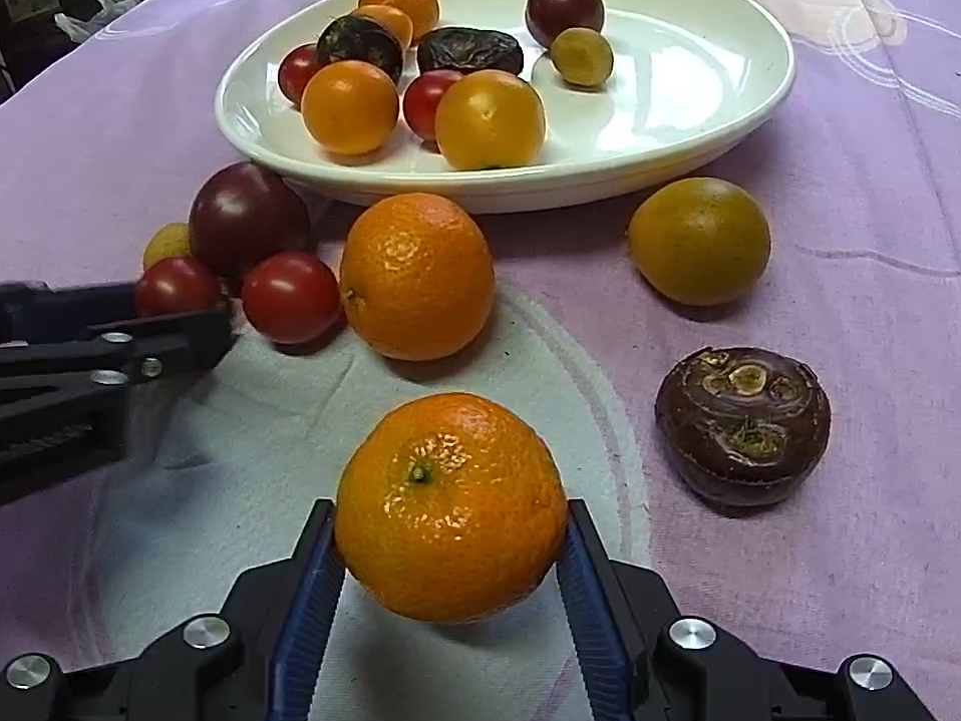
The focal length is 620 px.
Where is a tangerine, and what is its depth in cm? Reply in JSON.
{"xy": [450, 498], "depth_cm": 9.9}
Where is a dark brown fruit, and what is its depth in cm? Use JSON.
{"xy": [740, 417], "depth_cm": 12.3}
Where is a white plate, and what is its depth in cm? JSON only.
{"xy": [701, 59], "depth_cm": 24.8}
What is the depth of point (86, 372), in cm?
11.8
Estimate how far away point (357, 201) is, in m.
0.187
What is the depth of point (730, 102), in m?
0.220
